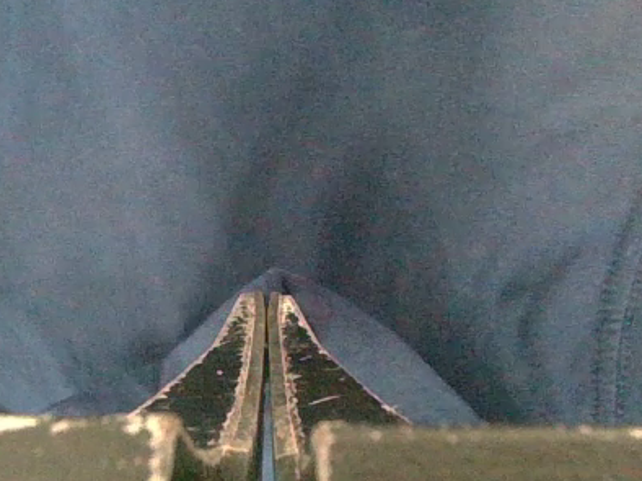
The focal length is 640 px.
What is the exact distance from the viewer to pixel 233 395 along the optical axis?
8.7 centimetres

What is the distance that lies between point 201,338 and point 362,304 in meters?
0.065

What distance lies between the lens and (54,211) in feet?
0.842

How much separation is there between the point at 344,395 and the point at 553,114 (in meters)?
0.123

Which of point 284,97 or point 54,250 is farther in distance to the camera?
point 54,250

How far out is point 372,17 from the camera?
19.0 centimetres

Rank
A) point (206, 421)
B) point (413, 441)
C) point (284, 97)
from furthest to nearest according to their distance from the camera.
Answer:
point (284, 97) → point (206, 421) → point (413, 441)

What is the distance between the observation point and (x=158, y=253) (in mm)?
242

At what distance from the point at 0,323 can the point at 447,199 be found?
21.5 cm

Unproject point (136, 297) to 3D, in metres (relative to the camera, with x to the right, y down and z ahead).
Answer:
(-0.074, 0.023, 0.251)

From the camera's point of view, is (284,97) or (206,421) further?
(284,97)

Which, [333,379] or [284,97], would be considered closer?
[333,379]

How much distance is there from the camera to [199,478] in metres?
0.044

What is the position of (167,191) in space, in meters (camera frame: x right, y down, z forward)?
(-0.057, -0.018, 0.233)

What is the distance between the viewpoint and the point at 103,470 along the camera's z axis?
0.033m

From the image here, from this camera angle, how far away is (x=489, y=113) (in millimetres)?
185

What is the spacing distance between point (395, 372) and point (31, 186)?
169 millimetres

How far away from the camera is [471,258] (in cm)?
19.8

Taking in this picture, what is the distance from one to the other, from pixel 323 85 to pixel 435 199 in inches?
1.97

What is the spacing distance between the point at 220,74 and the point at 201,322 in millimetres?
93

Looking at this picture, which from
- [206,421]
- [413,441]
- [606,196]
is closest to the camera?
[413,441]

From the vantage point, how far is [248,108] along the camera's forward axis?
0.698ft

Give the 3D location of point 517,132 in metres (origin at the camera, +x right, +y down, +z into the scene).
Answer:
(0.055, -0.030, 0.184)
